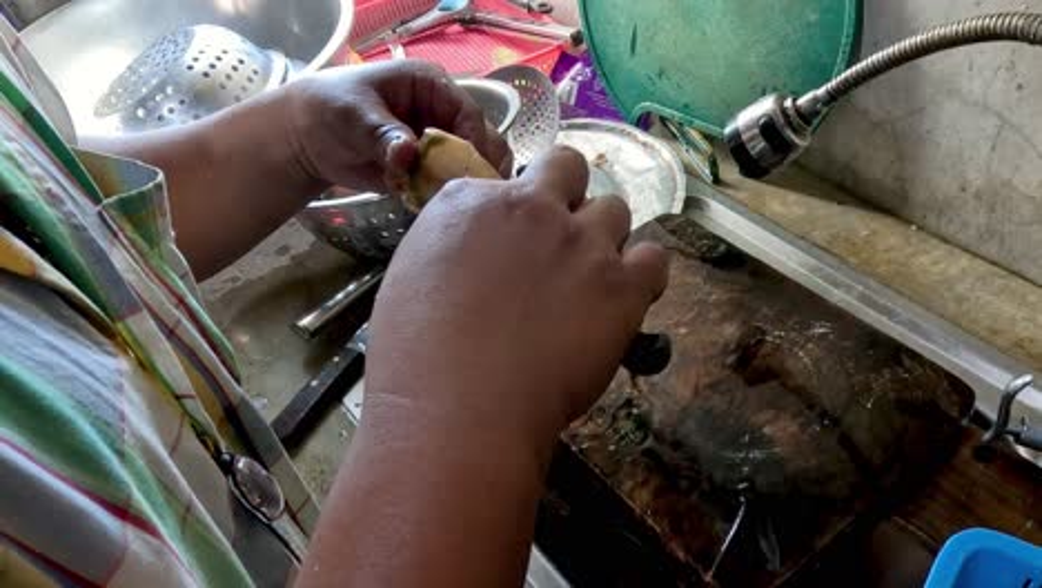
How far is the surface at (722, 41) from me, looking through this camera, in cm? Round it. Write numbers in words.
One hundred nine centimetres
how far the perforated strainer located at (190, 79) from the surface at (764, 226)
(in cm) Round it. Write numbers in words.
Fifty-four centimetres
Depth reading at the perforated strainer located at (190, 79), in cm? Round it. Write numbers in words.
One hundred ten centimetres
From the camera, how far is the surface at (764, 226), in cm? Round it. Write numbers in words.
One hundred nine centimetres
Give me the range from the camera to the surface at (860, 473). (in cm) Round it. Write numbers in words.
Seventy-nine centimetres
